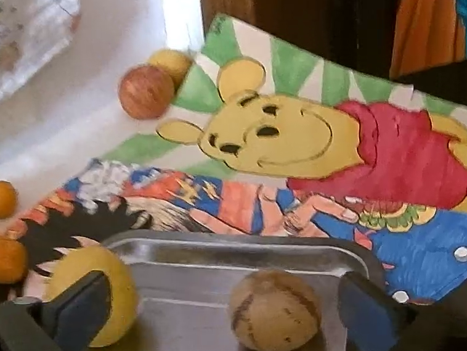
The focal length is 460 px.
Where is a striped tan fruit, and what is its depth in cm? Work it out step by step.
Location: (275, 314)
Edge pixels: (228, 311), (320, 311)
Apparent size = 320 - 228 = 92 px
Actual size ≈ 4.9 cm
Depth = focal length * actual size / apparent size = 460 * 4.9 / 92 = 24.5 cm
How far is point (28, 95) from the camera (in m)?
0.48
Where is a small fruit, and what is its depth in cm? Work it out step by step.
Location: (145, 92)
Edge pixels: (129, 115), (161, 68)
Apparent size = sqrt((161 - 129)^2 + (115 - 68)^2) = 57 px
Actual size ≈ 6.5 cm
Depth = focal length * actual size / apparent size = 460 * 6.5 / 57 = 52.5 cm
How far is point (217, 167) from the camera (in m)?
0.43
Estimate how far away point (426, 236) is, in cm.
28.6
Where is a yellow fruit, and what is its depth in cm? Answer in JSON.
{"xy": [173, 61], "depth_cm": 55.7}
